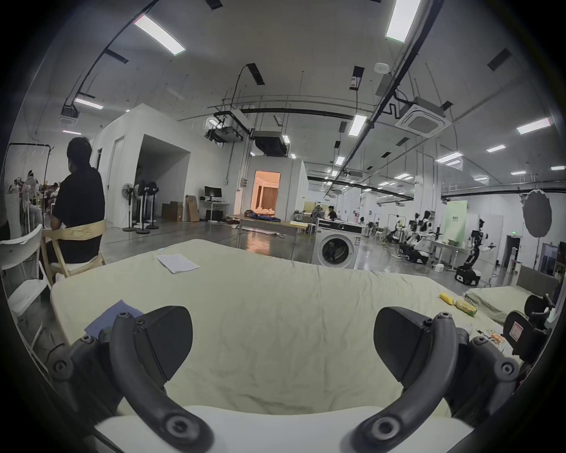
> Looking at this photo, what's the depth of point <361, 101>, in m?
4.504 m
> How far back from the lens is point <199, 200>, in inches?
217.7 in
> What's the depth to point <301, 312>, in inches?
21.9 in
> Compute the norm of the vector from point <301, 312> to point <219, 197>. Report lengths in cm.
614.2 cm
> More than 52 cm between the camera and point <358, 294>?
Yes
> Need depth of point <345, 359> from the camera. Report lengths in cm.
33.7 cm
